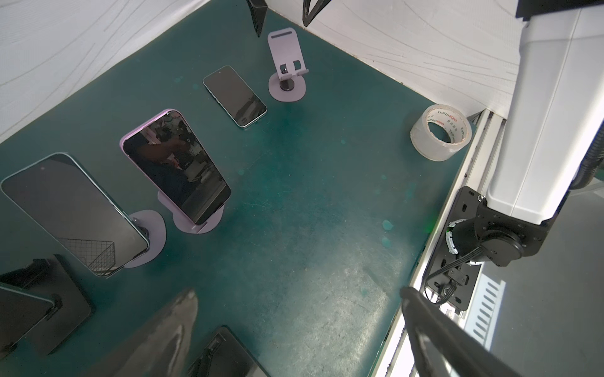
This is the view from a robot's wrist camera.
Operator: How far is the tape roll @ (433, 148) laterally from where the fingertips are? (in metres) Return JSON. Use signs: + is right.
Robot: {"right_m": 0.26}
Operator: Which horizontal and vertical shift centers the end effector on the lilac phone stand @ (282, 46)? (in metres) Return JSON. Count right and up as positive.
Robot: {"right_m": -0.02, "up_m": 0.12}
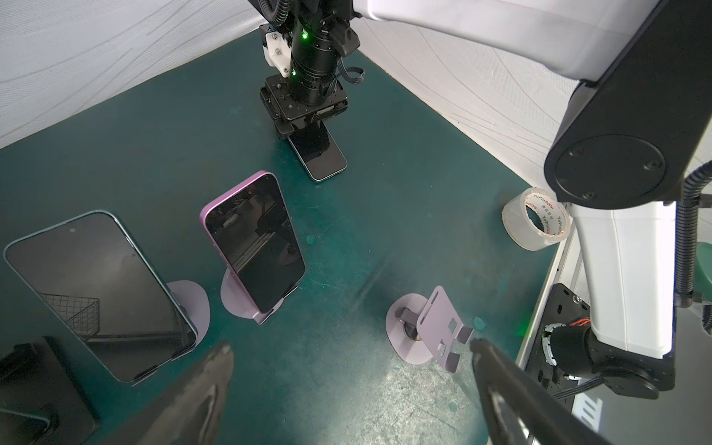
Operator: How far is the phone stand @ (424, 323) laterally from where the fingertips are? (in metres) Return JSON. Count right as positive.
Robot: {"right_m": 0.08}
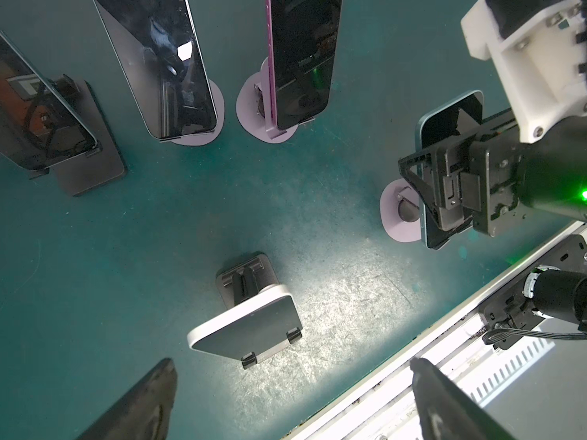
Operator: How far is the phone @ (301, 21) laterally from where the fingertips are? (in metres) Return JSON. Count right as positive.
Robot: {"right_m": 0.01}
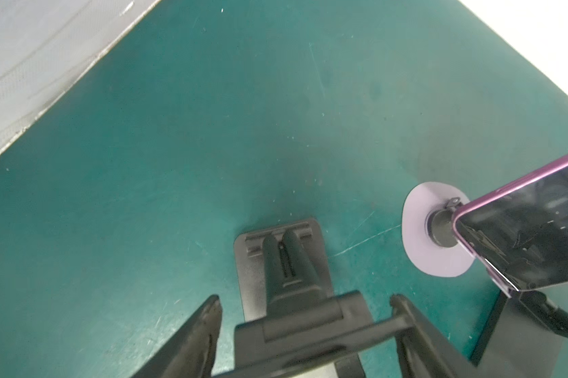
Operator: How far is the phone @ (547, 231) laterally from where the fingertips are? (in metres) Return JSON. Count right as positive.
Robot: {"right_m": 0.14}
